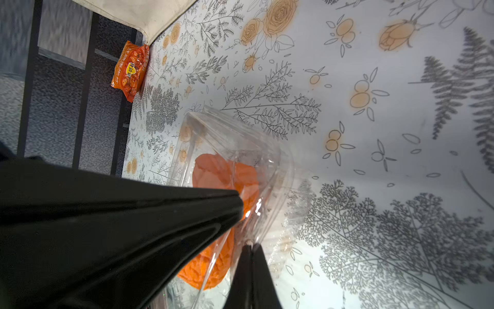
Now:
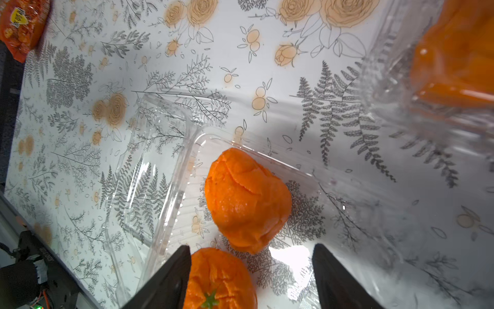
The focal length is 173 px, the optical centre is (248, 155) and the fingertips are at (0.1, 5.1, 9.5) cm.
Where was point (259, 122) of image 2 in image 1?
[363, 122]
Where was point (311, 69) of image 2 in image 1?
[444, 43]
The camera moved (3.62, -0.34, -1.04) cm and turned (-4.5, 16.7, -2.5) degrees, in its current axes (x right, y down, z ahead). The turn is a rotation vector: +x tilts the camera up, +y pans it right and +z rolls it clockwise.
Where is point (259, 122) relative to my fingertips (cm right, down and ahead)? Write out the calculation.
In image 1: (363, 122)
Lens distortion: small
With the camera's turn undone = (363, 122) rotated by (4.5, -16.7, 2.5) degrees = (303, 116)
Shift in x = 303 - 259 = 44 px
Pixels from centre = 303 - 248 = 55 px
Depth = (focal length × move right - pixels from centre × move ahead) / shift = (173 × 3.62 - 55 × (-1.04)) / 44 = (626.26 - (-57.2)) / 44 = 683.46 / 44 = 15.5 cm
Right of the camera ≈ 1.0 cm
Down from the camera ≈ -2.7 cm
From the fingertips = (right, down, depth) - fingertips = (1.0, -2.7, 15.5) - (0.1, 5.1, 9.5) = (0.9, -7.8, 6.0) cm
Between the fingers? no
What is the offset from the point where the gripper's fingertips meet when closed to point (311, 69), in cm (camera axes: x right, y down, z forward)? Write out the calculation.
In image 1: (444, 43)
Lens distortion: small
With the camera's turn undone = (444, 43) rotated by (4.5, -16.7, 2.5) degrees = (365, 58)
Shift in x = 365 - 311 = 54 px
Pixels from centre = 365 - 248 = 117 px
Depth = (focal length × move right - pixels from centre × move ahead) / shift = (173 × 3.62 - 117 × (-1.04)) / 54 = (626.26 - (-121.68)) / 54 = 747.94 / 54 = 13.9 cm
Right of the camera ≈ 5.1 cm
Down from the camera ≈ -6.4 cm
From the fingertips = (right, down, depth) - fingertips = (5.1, -6.4, 13.9) - (0.1, 5.1, 9.5) = (5.0, -11.5, 4.4) cm
Between the fingers? no
